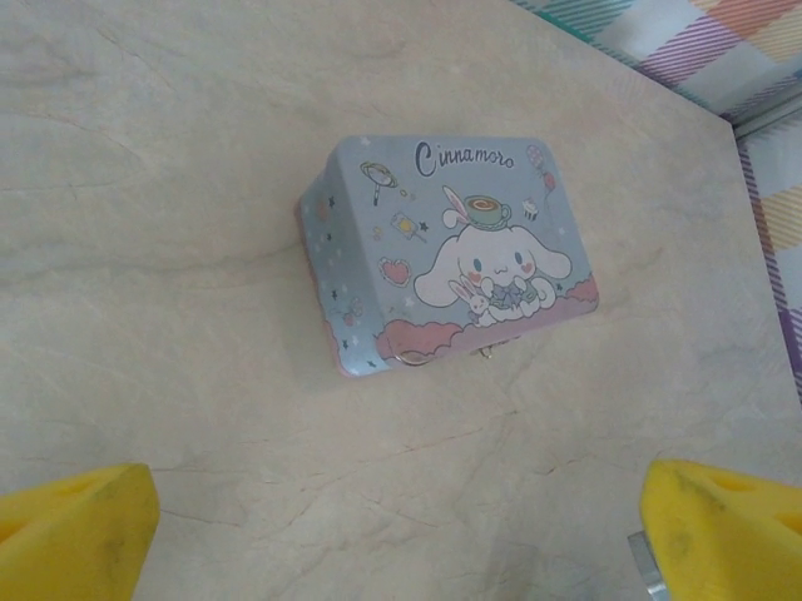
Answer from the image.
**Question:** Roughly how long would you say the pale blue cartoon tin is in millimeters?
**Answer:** approx. 182 mm

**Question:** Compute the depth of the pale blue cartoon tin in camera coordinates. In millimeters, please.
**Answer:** approx. 279 mm

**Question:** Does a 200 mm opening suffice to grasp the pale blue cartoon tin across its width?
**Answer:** yes

